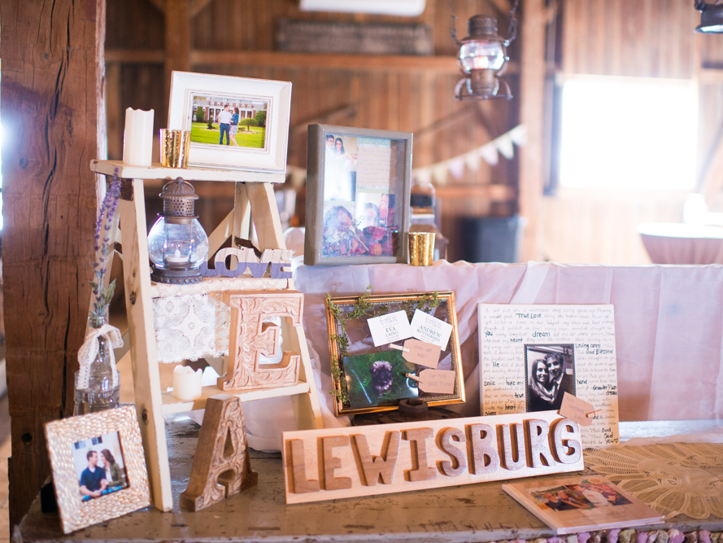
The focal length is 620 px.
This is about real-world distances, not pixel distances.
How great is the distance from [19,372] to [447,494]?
1.18 metres

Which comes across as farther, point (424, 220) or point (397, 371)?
point (424, 220)

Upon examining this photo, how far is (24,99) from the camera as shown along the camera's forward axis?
1.63m

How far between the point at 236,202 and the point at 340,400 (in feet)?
1.98

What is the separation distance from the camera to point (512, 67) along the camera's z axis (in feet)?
18.1

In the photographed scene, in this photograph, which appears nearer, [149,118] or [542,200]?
[149,118]

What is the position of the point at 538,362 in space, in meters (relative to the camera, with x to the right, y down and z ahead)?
(0.49, 0.25, 1.70)

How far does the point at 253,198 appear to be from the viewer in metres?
1.60

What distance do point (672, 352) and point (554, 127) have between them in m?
4.15

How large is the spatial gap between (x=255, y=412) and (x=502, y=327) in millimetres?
718

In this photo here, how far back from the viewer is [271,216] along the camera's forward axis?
1528 mm

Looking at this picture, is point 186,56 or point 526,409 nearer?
point 526,409

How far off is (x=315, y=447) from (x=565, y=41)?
5.10 meters

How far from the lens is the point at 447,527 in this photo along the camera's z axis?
1.28 m

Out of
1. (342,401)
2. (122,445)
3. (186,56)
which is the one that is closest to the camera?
(122,445)

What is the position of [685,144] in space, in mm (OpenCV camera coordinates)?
(3009, -1180, 5717)

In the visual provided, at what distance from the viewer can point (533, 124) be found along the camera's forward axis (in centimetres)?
548

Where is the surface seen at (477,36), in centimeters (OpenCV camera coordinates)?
(48, -98, 256)

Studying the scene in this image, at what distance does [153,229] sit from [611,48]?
17.5 ft

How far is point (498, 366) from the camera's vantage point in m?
1.70

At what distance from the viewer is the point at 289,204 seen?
195 inches

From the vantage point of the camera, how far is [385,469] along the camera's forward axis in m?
1.42

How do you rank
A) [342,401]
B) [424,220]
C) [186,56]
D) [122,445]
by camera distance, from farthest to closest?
[186,56]
[424,220]
[342,401]
[122,445]
